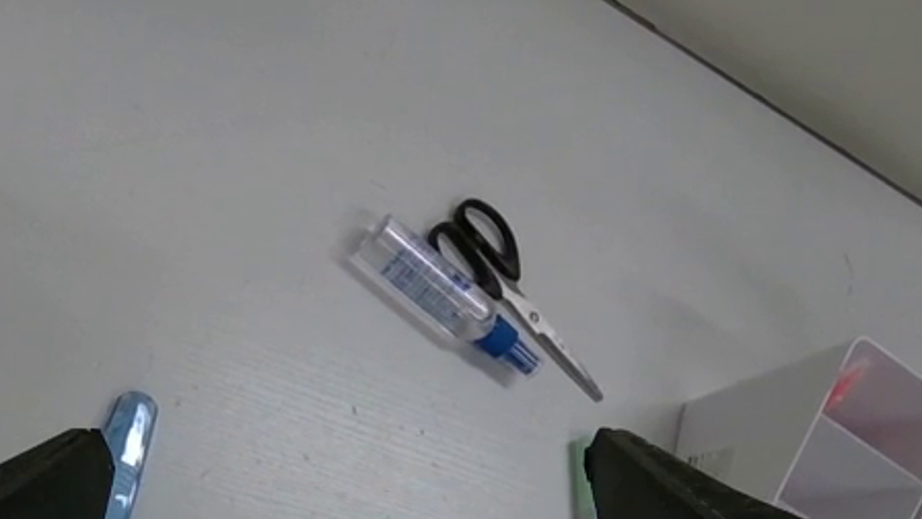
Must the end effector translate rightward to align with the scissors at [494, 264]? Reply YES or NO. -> YES.
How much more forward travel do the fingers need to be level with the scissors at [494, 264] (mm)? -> Estimated 292 millimetres.
